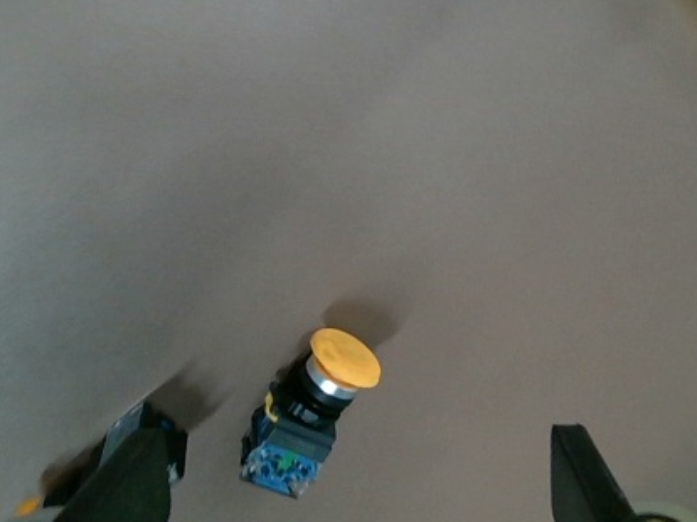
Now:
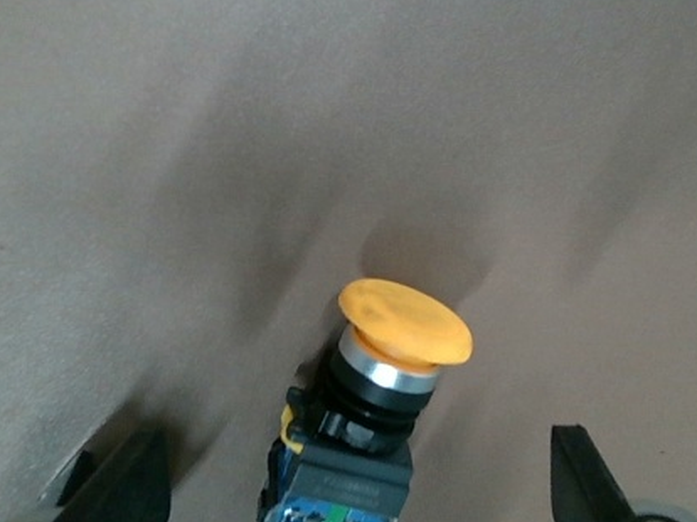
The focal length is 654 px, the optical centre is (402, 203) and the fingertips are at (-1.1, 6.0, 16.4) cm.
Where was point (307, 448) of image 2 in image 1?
[280, 419]
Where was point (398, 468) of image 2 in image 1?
[327, 437]
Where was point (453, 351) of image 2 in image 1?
[368, 380]
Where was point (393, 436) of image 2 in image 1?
[327, 420]
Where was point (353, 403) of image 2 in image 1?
[309, 399]
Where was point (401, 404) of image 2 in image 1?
[335, 404]
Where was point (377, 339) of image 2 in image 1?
[328, 368]
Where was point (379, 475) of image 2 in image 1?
[316, 439]
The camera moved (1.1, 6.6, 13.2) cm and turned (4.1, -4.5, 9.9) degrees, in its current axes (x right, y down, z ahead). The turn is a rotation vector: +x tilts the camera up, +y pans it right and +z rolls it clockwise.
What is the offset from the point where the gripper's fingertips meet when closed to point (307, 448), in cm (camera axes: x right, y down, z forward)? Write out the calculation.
Same point in image 1: (280, 419)
Lens distortion: small
With the camera's turn undone = (280, 419) rotated by (-4.1, 4.5, -9.9) degrees = (373, 484)
Disparity in x = 373 - 307 = 66 px
Pixels from centre = 373 - 402 = -29 px
Depth = (focal length · move right - pixels from centre · move ahead) / disparity = (654 · 1.1 - (-29) · 13.2) / 66 = (719.4 - (-382.8)) / 66 = 1102.2 / 66 = 16.7 cm
Right of the camera = (x - centre x) · depth / focal length = (307 - 402) · 16.7 / 654 = -2.4 cm
Down from the camera = (y - centre y) · depth / focal length = (448 - 203) · 16.7 / 654 = 6.3 cm
From the fingertips = (right, down, depth) - fingertips = (-2.4, 6.3, 16.7) - (-1.1, 6.0, 16.4) = (-1.3, 0.3, 0.3) cm
Would the fingertips close on that exact spot? yes
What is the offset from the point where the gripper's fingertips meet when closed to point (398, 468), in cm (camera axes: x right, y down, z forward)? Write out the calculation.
Same point in image 1: (327, 437)
Lens distortion: small
With the camera's turn undone = (327, 437) rotated by (-4.1, 4.5, -9.9) degrees = (423, 495)
Disparity in y = 495 - 468 = 27 px
Pixels from centre = 495 - 203 = 292 px
Depth = (focal length · move down - pixels from centre · move ahead) / disparity = (654 · 6.6 - 292 · 13.2) / 27 = (4316.4 - 3854.4) / 27 = 462 / 27 = 17.1 cm
Right of the camera = (x - centre x) · depth / focal length = (398 - 402) · 17.1 / 654 = -0.1 cm
Down from the camera = (y - centre y) · depth / focal length = (468 - 203) · 17.1 / 654 = 6.9 cm
From the fingertips = (right, down, depth) - fingertips = (-0.1, 6.9, 17.1) - (-1.1, 6.0, 16.4) = (1.0, 0.9, 0.7) cm
Would the fingertips close on that exact spot? maybe
